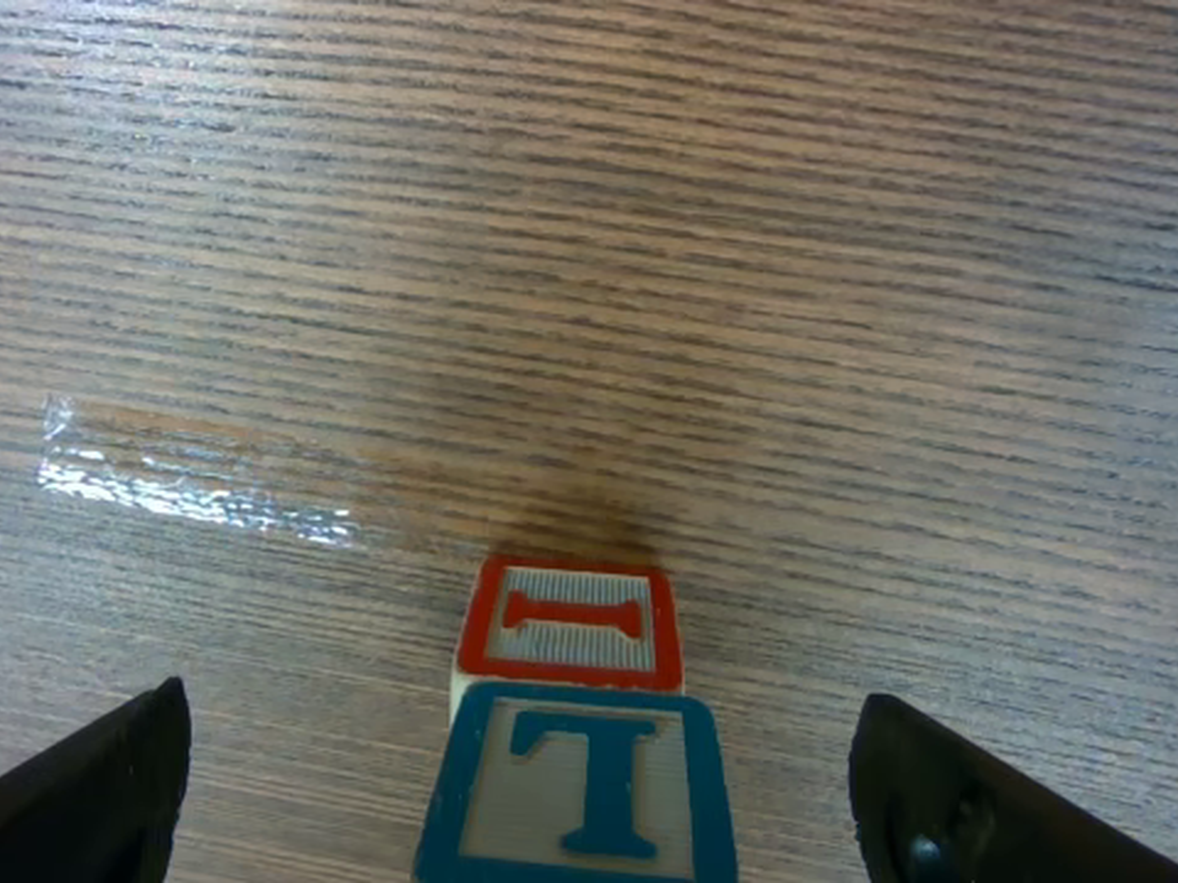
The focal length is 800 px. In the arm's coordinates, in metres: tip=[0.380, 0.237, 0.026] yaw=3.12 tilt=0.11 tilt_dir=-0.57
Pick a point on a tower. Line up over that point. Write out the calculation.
Tower: at (577, 734)
Where the gripper would land: (518, 731)
Gap right in the image ≈ 0.008 m
Gap up in the image ≈ 0.001 m
Image right, in the arm's axes = (cos(yaw), sin(yaw)) = (cos(3.12), sin(3.12)) = (-1.000, 0.022)
Image up, in the arm's axes = (-sin(yaw), cos(yaw)) = (-0.022, -1.000)
Move = gap right × image right + gap up × image up = 0.008 × (-1.000, 0.022) + 0.001 × (-0.022, -1.000) = (-0.008, -0.001) m
Goal = tip + move = (0.380, 0.237) + (-0.008, -0.001) = (0.372, 0.236) m
Distance to move = √((-0.008)² + (-0.001)²) = 0.008 m
Lined up before the move (within 0.02 m)? 0.008 < 0.02, so yes
